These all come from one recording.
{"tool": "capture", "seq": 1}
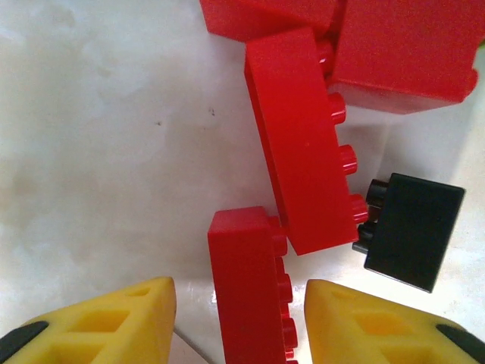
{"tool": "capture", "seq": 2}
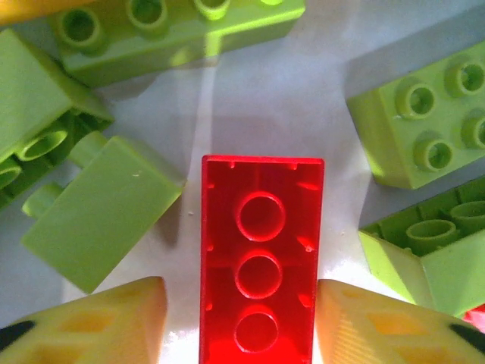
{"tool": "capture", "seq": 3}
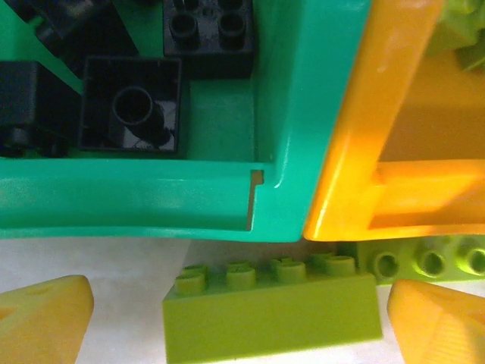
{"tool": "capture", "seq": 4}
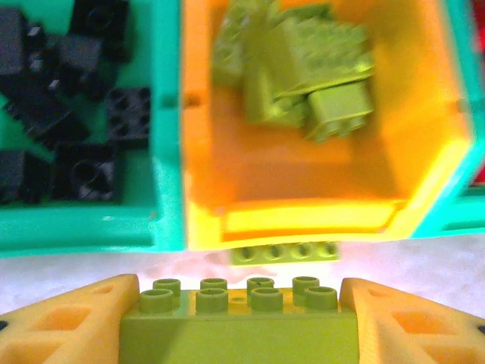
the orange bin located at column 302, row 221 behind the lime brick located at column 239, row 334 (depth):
7.7cm
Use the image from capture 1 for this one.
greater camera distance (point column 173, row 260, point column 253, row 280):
Point column 173, row 260
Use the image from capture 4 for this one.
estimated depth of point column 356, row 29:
16.0cm
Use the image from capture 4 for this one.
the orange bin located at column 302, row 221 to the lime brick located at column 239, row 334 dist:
8.6cm
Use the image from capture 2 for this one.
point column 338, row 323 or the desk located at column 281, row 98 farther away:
The desk located at column 281, row 98
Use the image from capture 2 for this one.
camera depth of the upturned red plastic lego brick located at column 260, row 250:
8.1cm
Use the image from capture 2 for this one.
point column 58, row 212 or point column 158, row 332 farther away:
Point column 158, row 332
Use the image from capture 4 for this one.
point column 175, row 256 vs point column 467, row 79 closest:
Point column 467, row 79
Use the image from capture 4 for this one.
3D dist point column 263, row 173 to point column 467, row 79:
11.2cm
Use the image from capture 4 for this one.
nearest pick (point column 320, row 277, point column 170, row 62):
Point column 170, row 62
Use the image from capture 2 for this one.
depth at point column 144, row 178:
6.5cm
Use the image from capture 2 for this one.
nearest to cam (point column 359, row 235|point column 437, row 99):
Point column 437, row 99
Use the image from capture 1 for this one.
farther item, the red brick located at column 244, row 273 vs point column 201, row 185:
Point column 201, row 185
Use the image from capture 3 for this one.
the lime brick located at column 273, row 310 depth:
8.6cm
